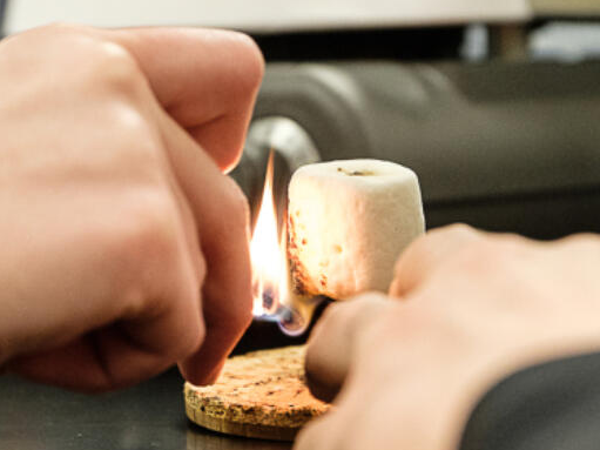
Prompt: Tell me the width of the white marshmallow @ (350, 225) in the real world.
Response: 2.6 centimeters

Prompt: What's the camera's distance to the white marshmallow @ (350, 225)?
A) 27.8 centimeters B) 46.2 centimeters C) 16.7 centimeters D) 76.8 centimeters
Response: B

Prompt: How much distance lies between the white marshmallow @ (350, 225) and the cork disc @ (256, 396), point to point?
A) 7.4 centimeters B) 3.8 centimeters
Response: B

